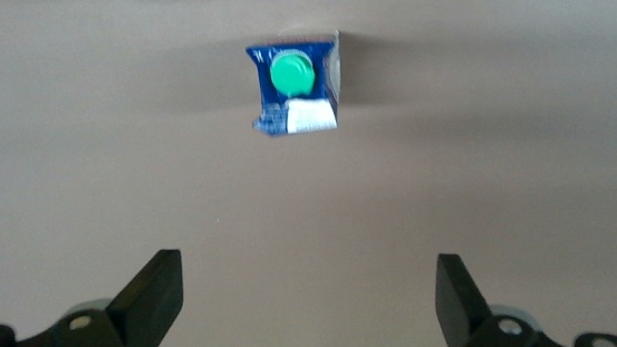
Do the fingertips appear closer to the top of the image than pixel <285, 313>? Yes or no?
Yes.

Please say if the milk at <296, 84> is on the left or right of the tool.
Easy: left.

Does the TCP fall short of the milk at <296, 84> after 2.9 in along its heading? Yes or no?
Yes

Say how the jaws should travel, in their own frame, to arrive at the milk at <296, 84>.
Go 0.9 in left, 2.8 in up and 7.0 in forward.

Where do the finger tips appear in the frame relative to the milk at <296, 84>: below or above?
The finger tips appear below the milk at <296, 84> in the frame.

